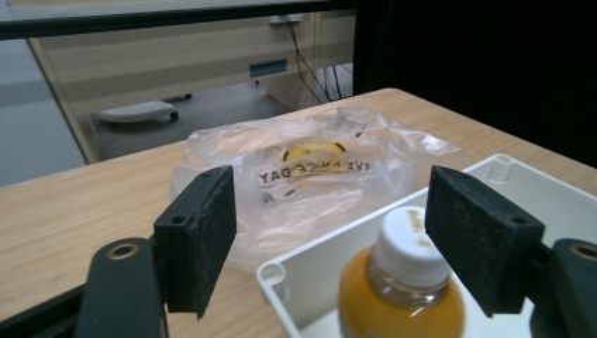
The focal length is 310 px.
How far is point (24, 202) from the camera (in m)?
0.39
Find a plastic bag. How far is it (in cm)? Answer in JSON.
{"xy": [325, 165], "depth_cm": 41.3}
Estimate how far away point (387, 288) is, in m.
0.13
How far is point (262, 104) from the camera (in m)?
2.11
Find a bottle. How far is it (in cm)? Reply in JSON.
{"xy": [399, 296], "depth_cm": 12.5}
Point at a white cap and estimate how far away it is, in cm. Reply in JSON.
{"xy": [407, 255], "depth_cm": 10.0}
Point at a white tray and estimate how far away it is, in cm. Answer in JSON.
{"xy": [297, 278], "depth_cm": 23.1}
